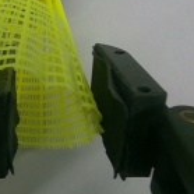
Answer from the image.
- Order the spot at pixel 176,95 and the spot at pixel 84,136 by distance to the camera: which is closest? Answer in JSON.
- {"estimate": "spot at pixel 84,136"}
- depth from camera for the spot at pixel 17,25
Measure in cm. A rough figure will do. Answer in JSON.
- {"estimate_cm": 9}
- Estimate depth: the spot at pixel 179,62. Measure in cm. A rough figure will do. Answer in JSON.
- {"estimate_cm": 15}
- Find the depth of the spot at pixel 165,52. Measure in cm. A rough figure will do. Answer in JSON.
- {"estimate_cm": 15}
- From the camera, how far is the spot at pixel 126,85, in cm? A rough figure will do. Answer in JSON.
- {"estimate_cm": 8}
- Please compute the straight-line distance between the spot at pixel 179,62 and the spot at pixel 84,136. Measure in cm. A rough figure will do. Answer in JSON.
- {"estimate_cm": 7}
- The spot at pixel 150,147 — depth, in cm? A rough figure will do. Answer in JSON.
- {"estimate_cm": 9}
